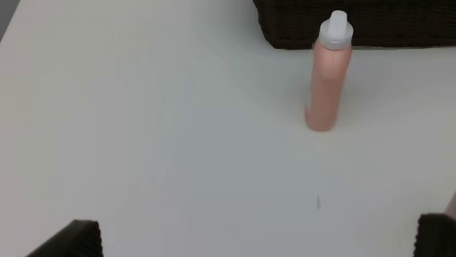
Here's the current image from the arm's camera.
Would a 24 in advance of the TCP along its approach vector fall short of the pink bottle located at (x=329, y=77)?
Nope.
How far left or right should I steer the arm to line up with the pink bottle located at (x=329, y=77)?
Maybe 2.8 in to the right.
